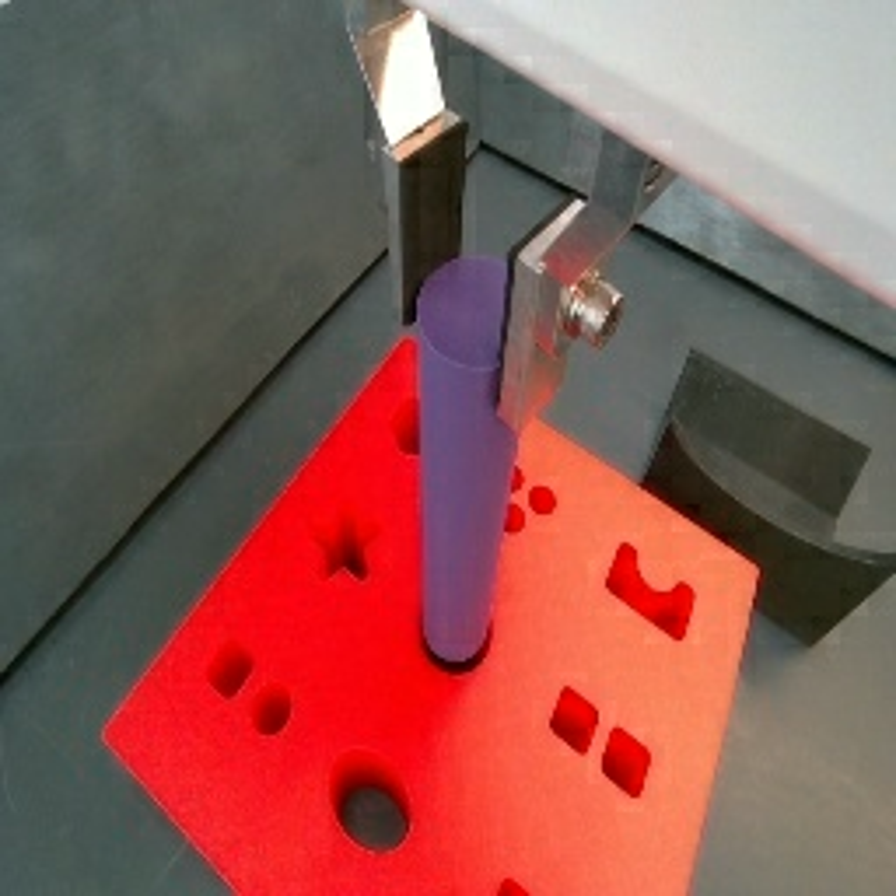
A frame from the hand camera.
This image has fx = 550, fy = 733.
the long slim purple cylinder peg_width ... 27 millimetres
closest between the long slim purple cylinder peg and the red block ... the long slim purple cylinder peg
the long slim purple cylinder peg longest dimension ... 141 millimetres
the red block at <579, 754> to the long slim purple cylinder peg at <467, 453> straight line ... 133 millimetres
